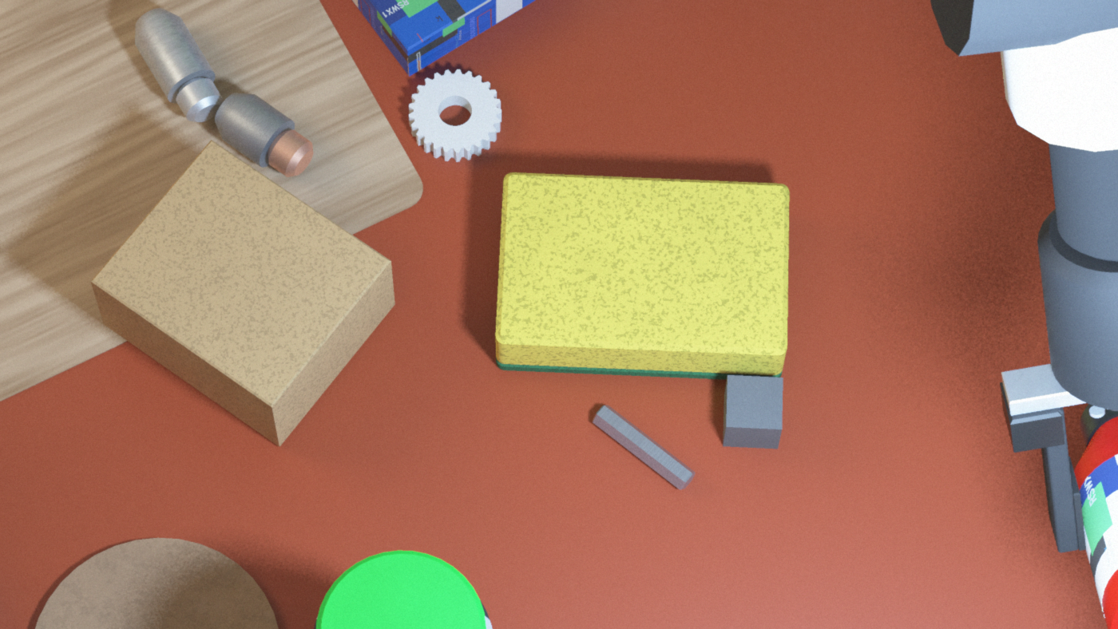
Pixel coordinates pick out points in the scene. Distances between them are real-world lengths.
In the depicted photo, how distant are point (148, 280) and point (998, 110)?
0.359 meters

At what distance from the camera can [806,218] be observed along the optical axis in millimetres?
1321

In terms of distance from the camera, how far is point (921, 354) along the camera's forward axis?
129.8cm

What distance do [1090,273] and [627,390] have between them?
0.312 metres

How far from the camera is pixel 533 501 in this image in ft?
4.172

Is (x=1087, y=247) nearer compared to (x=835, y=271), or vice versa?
(x=1087, y=247)

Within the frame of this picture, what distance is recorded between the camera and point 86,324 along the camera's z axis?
4.258 feet

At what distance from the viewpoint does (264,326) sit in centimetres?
125.0

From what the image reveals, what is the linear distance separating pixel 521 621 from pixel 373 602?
0.113m

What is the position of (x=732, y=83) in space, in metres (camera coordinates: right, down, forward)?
(0.072, -0.096, 1.344)

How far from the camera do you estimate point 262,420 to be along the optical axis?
126.2 centimetres

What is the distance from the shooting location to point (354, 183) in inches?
52.11

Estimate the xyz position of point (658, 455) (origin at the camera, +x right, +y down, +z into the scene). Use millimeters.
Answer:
(39, 55, 1271)

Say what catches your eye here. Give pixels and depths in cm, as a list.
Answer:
- cube (752, 412): 126.4 cm

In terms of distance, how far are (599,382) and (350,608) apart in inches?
7.20

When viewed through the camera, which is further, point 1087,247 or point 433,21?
point 433,21

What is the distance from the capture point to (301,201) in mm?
1271

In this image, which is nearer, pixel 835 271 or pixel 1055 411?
pixel 1055 411
